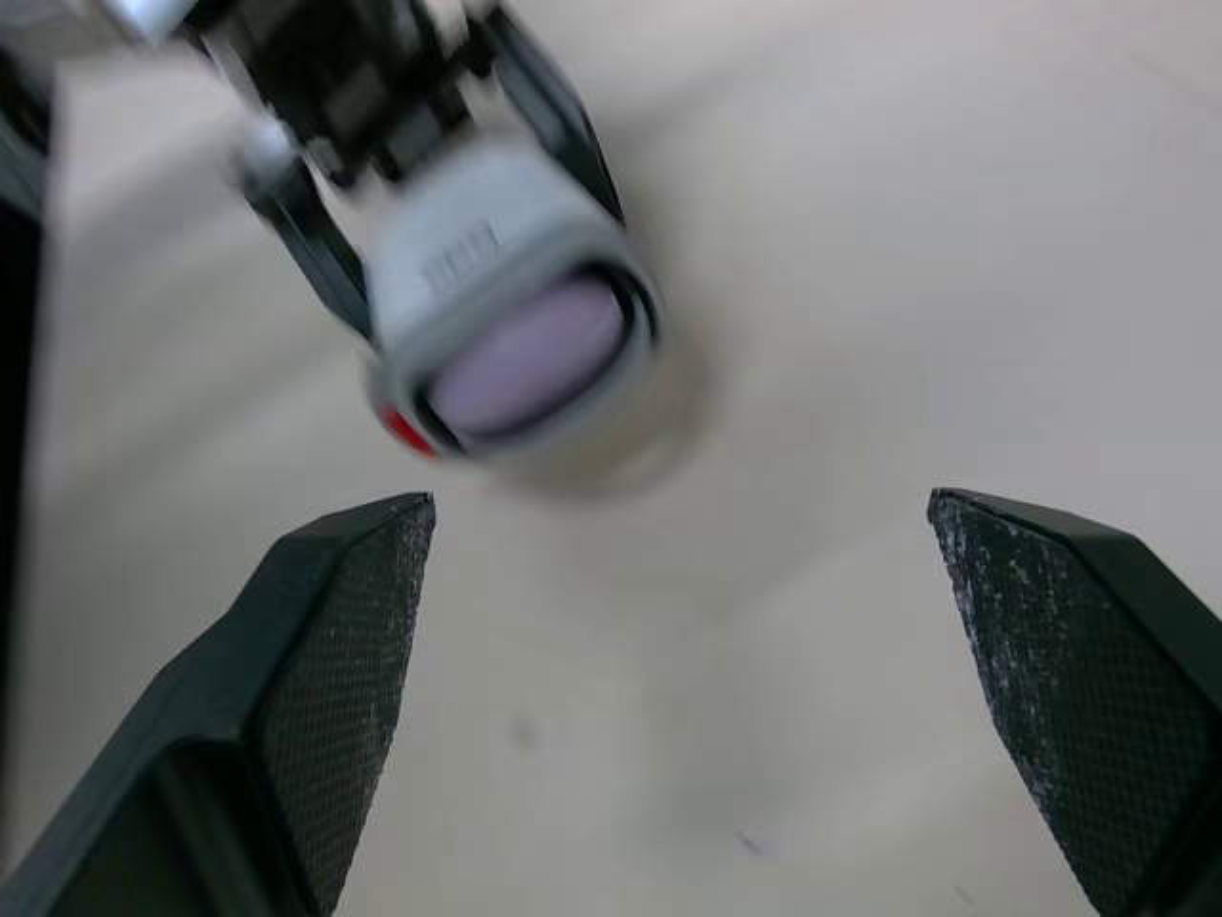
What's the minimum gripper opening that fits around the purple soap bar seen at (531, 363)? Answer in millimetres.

24mm.

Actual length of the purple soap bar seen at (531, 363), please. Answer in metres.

0.048m.

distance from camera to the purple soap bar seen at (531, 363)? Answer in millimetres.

169mm.

